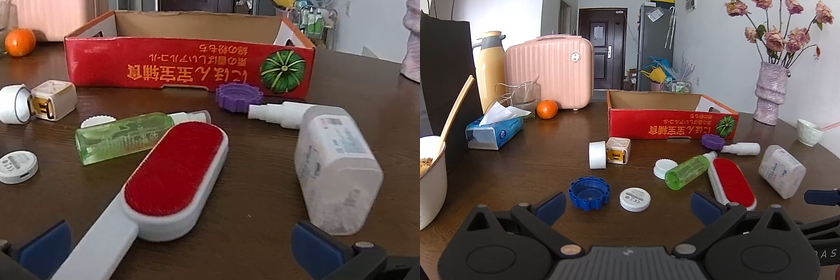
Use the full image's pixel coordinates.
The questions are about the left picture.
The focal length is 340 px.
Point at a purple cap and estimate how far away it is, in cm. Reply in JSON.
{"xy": [235, 96], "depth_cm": 37.5}
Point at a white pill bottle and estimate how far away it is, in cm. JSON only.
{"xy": [335, 167], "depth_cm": 19.5}
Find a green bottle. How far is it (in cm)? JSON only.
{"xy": [126, 136], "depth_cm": 29.4}
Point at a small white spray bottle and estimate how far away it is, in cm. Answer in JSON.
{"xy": [281, 113], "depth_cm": 34.6}
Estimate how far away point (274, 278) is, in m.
0.19
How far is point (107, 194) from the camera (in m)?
0.26
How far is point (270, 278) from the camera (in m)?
0.19
